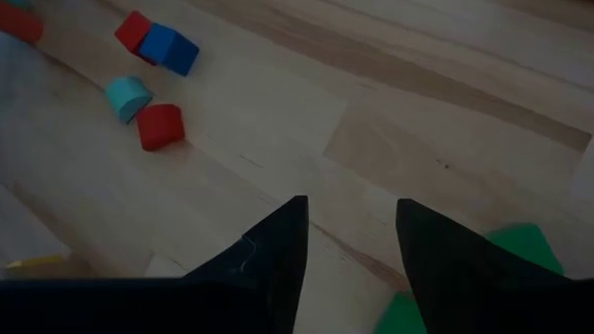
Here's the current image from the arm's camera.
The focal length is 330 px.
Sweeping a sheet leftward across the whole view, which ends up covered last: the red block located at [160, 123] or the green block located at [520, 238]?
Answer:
the red block
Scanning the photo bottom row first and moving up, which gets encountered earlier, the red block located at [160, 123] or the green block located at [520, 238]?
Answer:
the green block
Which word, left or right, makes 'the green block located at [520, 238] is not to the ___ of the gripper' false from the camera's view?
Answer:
right
